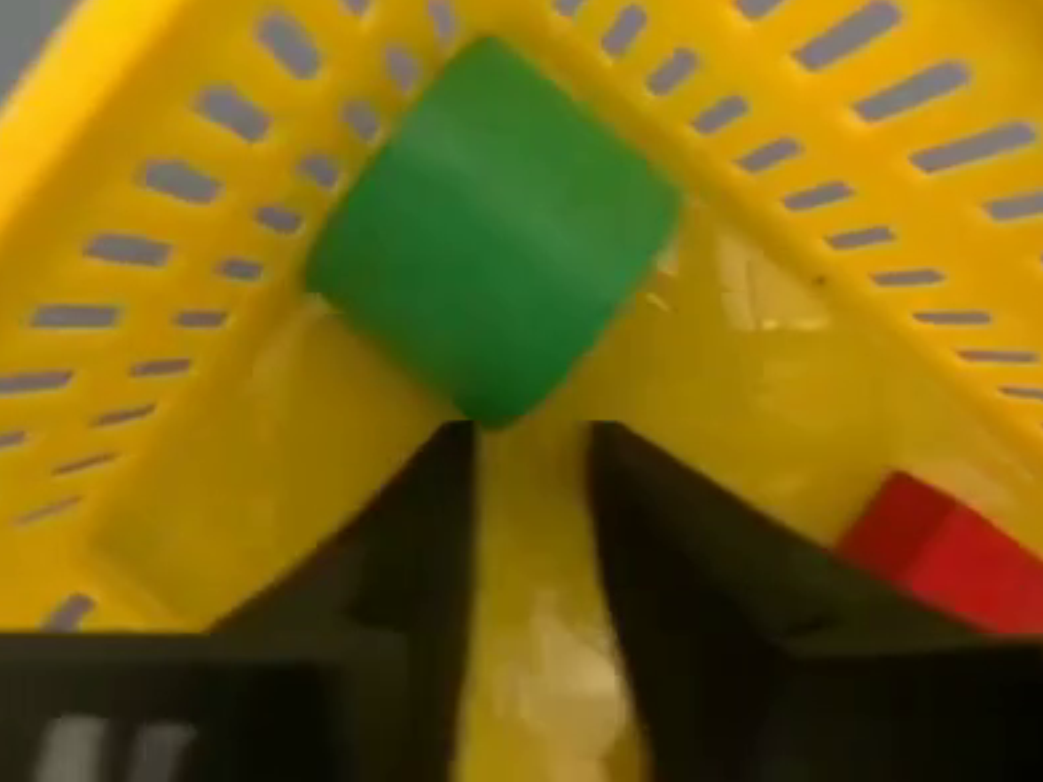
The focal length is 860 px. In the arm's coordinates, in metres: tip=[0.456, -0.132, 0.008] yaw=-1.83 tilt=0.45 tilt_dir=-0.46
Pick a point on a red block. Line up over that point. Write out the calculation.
Red block: pixel (977, 557)
Where the gripper would land: (522, 450)
Offset right in the picture ≈ 0.057 m
Offset up in the picture ≈ -0.014 m
Picture right, in the arm's axes = (cos(yaw), sin(yaw)) = (cos(-1.83), sin(-1.83)) = (-0.256, -0.967)
Picture up, in the arm's axes = (-sin(yaw), cos(yaw)) = (0.967, -0.256)
Move = offset right · picture right + offset up · picture up = 0.057 · (-0.256, -0.967) + (-0.014) · (0.967, -0.256) = (-0.028, -0.052) m
Target = tip + move = (0.456, -0.132) + (-0.028, -0.052) = (0.428, -0.184) m
Length of the move = √((-0.028)² + (-0.052)²) = 0.059 m
Lined up already (within 0.02 m)? 0.059 ≥ 0.02, so no
